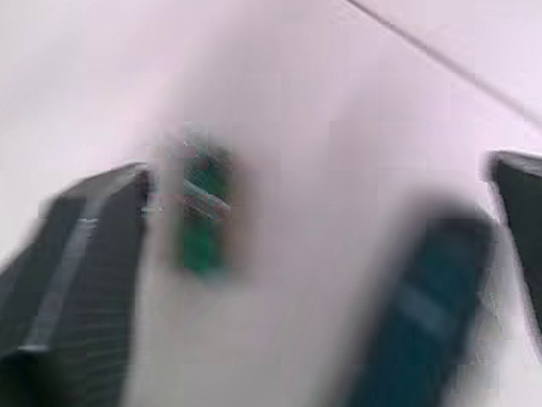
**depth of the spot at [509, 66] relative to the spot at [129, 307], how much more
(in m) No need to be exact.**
0.11 m.

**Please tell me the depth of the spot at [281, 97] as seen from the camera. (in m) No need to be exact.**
0.19 m.

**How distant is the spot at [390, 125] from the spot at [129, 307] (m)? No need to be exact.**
0.13 m.

